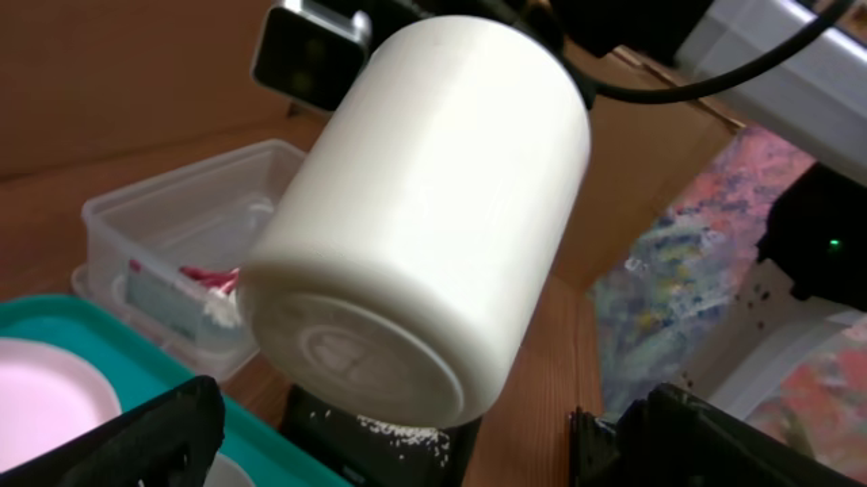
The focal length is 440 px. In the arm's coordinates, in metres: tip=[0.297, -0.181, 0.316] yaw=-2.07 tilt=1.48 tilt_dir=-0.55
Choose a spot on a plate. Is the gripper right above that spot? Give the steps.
Plate: pixel (58, 401)
Going straight down, the gripper lands at: (430, 400)
Gap right in the picture ≈ -0.166 m
Gap up in the picture ≈ 0.161 m
Picture right, in the arm's axes = (cos(yaw), sin(yaw)) = (cos(-2.07), sin(-2.07)) = (-0.479, -0.878)
Picture up, in the arm's axes = (-sin(yaw), cos(yaw)) = (0.878, -0.479)
Move = gap right × picture right + gap up × picture up = -0.166 × (-0.479, -0.878) + 0.161 × (0.878, -0.479) = (0.221, 0.069) m
Goal = tip + move = (0.297, -0.181) + (0.221, 0.069) = (0.518, -0.112) m
Length of the move = √(0.221² + 0.069²) = 0.232 m
Lined up (within 0.02 m)? 0.232 ≥ 0.02, so no
